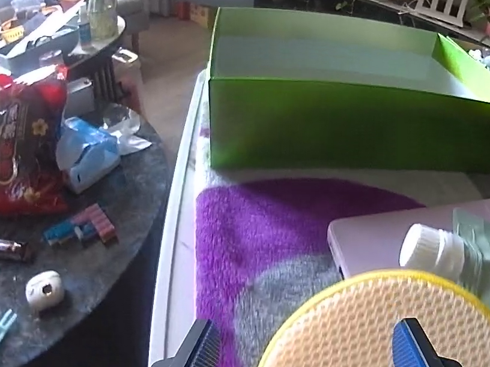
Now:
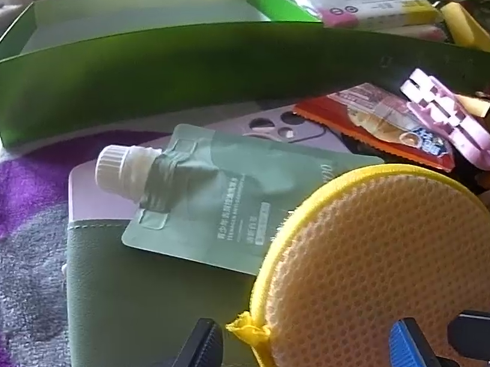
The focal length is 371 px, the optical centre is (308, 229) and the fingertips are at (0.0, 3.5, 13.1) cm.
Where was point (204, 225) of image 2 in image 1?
out of view
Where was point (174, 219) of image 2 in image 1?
[485, 309]
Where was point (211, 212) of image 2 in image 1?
out of view
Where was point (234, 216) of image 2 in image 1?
out of view
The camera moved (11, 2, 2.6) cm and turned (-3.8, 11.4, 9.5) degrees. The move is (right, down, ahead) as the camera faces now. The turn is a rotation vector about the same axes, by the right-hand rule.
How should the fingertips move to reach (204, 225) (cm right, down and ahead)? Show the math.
Match in image 1: out of view, so can't triangulate
Estimated depth ≈ 14.8 cm
Right of the camera ≈ -4.3 cm
Down from the camera ≈ -0.2 cm
Offset = (right, down, depth) - fingertips = (-4.3, -0.2, 14.8) - (0.0, 3.5, 13.1) = (-4.3, -3.7, 1.7) cm
Between the fingers? no
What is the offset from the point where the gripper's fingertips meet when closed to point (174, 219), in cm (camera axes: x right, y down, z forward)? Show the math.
Match in image 1: (485, 309)
Lens distortion: too large to triangulate
Estimated depth ≈ 14.6 cm
Right of the camera ≈ -5.5 cm
Down from the camera ≈ -0.4 cm
Offset = (right, down, depth) - fingertips = (-5.5, -0.4, 14.6) - (0.0, 3.5, 13.1) = (-5.5, -3.9, 1.5) cm
Between the fingers? no
